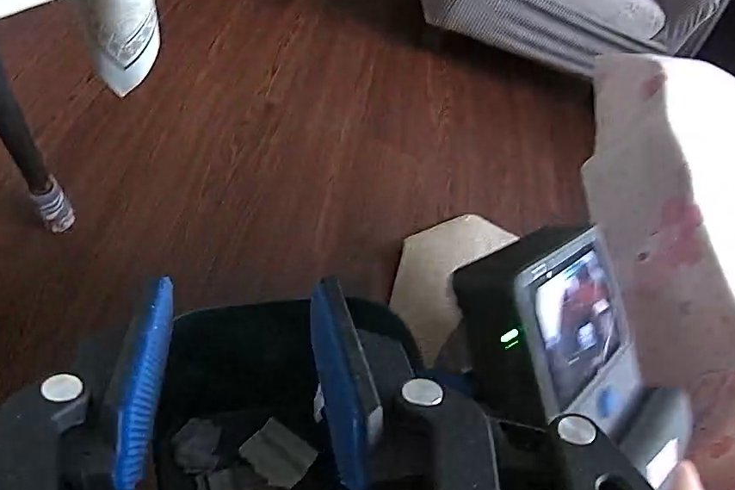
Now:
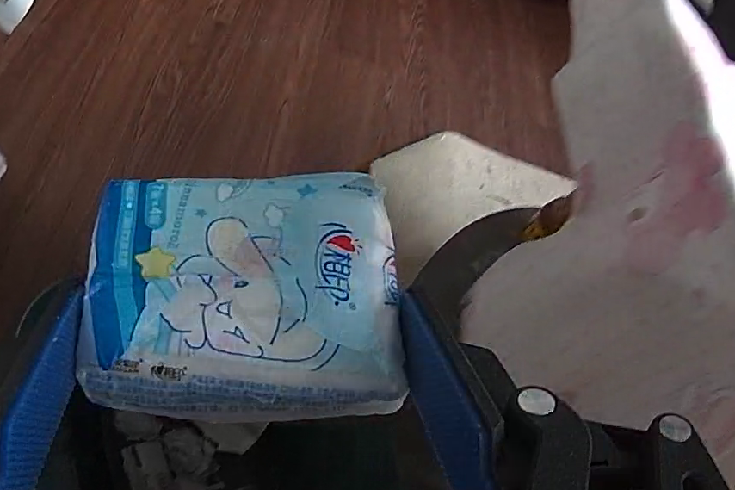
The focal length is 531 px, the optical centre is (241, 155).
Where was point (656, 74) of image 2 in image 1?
[657, 164]
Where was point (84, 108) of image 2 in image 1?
[148, 171]
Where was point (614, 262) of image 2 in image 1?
[628, 288]
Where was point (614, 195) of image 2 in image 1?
[626, 247]
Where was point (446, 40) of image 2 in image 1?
[470, 130]
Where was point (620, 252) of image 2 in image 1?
[632, 281]
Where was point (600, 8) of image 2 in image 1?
[618, 114]
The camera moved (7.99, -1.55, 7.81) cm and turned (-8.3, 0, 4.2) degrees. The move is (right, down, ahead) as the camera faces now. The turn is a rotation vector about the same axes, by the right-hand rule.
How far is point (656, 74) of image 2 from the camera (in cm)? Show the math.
Same point in image 1: (657, 164)
Lens distortion: too large to triangulate
Depth: about 17.6 cm
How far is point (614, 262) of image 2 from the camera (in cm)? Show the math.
Same point in image 1: (628, 288)
Lens distortion: too large to triangulate
Depth: about 15.9 cm
